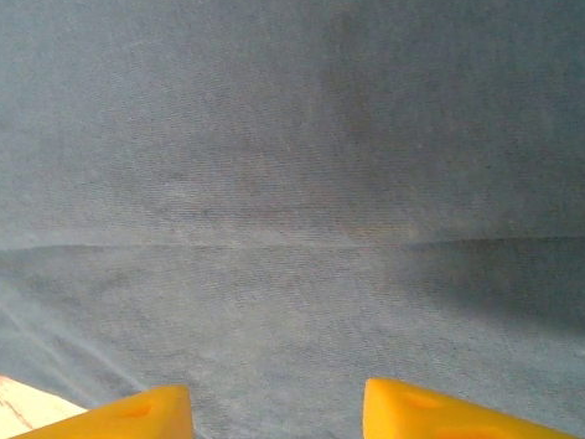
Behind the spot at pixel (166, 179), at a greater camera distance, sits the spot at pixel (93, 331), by 52mm.
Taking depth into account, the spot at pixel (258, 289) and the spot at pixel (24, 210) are 109mm apart.
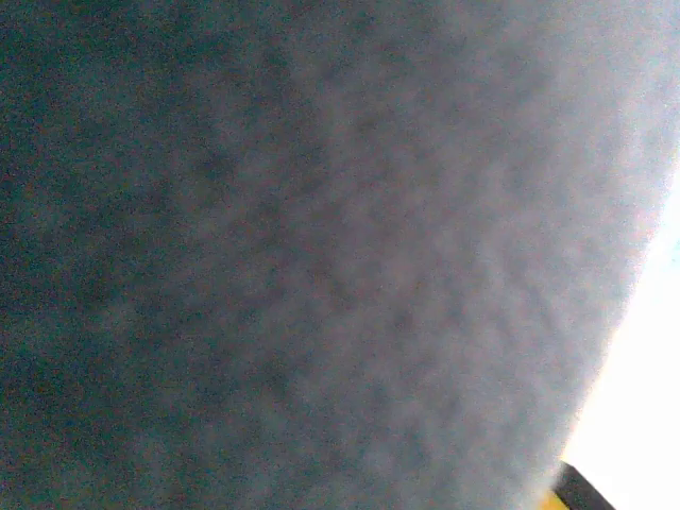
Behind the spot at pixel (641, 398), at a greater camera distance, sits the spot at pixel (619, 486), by 67mm.
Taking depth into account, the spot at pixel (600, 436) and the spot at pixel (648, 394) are 90mm apart.
